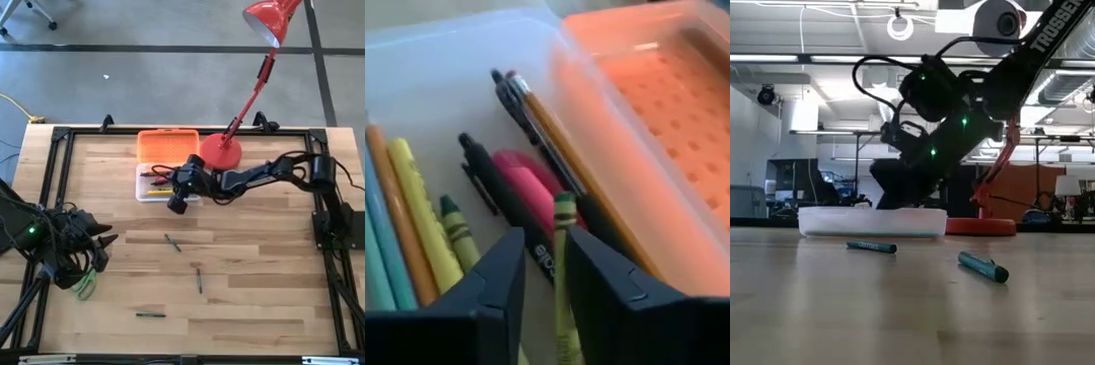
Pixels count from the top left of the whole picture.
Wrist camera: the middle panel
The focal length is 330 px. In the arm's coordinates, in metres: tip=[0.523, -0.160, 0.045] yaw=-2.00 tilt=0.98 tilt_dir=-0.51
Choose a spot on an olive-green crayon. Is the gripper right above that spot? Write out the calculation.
Olive-green crayon: at (563, 228)
Where the gripper would land: (526, 276)
Error right in the picture ≈ 0.004 m
Error up in the picture ≈ 0.000 m
Picture right, in the arm's axes = (cos(yaw), sin(yaw)) = (cos(-2.00), sin(-2.00)) = (-0.416, -0.909)
Picture up, in the arm's axes = (-sin(yaw), cos(yaw)) = (0.909, -0.416)
Move = error right × picture right + error up × picture up = 0.004 × (-0.416, -0.909) + 0.000 × (0.909, -0.416) = (-0.002, -0.004) m
Goal = tip + move = (0.523, -0.160) + (-0.002, -0.004) = (0.521, -0.164) m
Distance to move = √((-0.002)² + (-0.004)²) = 0.004 m
Lined up (within 0.02 m)? 0.004 < 0.02, so yes
